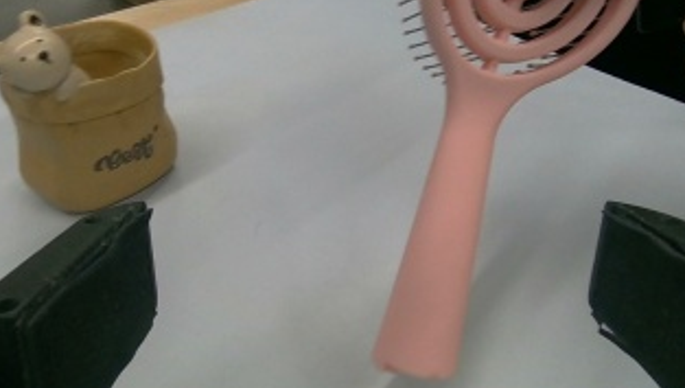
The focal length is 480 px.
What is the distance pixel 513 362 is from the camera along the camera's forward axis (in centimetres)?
22.2

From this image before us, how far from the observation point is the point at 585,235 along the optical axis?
0.947 ft

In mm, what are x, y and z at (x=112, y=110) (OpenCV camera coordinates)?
(-112, -41, 225)

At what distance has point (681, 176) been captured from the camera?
344 mm

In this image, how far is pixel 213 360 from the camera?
0.204 meters

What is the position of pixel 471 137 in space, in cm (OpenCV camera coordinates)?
(4.4, -1.9, 16.4)

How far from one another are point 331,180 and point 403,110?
0.103m

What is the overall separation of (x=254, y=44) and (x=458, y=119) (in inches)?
11.79

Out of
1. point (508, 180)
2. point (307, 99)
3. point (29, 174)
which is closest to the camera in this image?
point (29, 174)

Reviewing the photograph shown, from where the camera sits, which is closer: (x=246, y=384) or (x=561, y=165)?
(x=246, y=384)

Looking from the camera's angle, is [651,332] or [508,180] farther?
[508,180]

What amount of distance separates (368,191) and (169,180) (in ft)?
0.399

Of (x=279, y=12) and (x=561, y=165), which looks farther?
(x=279, y=12)

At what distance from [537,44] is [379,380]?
0.147 m

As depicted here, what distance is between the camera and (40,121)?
0.700 feet

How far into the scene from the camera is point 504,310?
24.3cm

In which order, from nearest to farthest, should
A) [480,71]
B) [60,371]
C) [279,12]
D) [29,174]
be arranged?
[60,371], [480,71], [29,174], [279,12]

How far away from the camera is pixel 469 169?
0.536 feet

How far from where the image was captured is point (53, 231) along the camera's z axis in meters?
0.245

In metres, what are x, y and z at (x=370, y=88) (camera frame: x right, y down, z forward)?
(0.023, -0.085, 0.385)

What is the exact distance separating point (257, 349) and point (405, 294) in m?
0.084

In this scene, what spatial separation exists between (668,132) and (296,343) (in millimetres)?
345

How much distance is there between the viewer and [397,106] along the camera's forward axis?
369 mm
